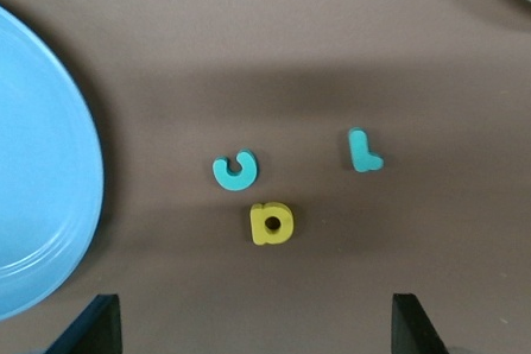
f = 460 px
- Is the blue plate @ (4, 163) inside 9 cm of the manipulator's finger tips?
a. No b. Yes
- a
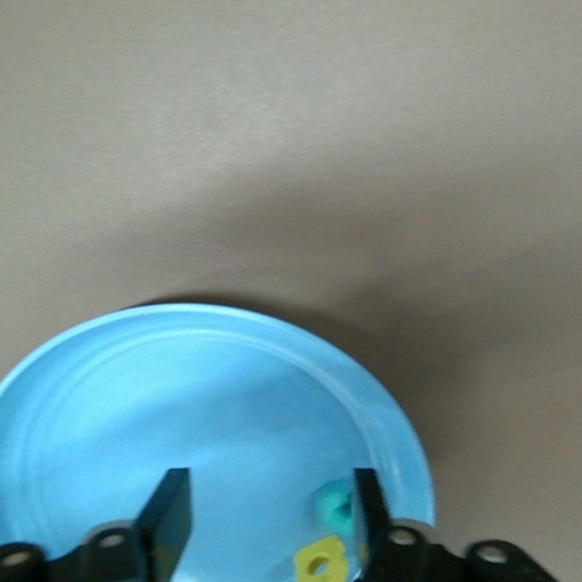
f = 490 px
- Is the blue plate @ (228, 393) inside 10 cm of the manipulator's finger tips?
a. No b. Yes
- b
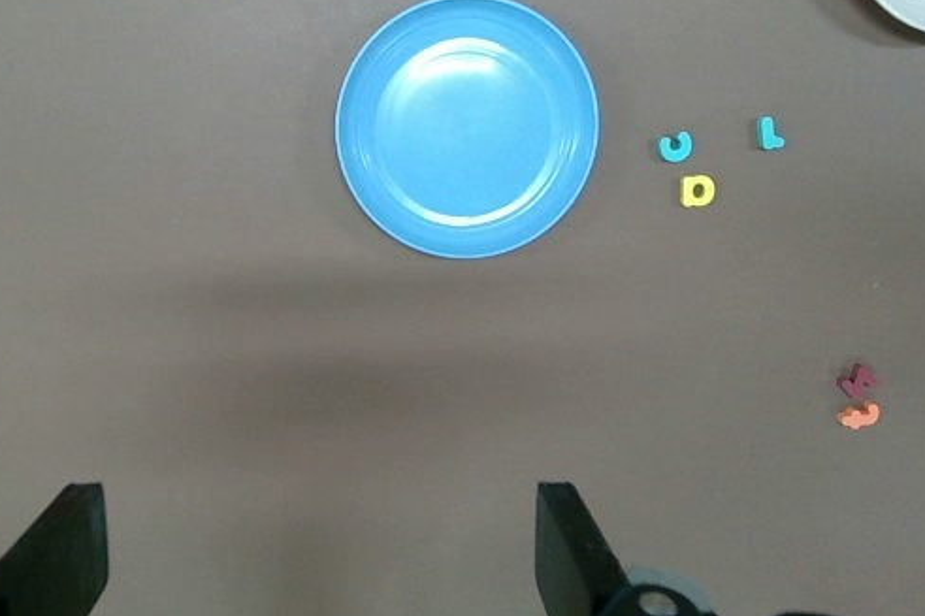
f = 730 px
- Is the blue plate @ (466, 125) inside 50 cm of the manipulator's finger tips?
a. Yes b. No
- a
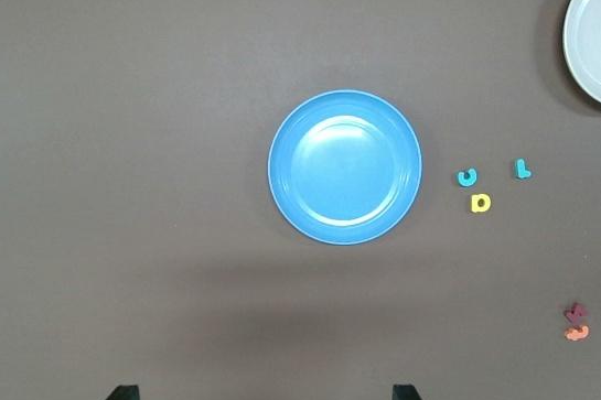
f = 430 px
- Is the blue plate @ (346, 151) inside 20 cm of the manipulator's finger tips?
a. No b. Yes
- a
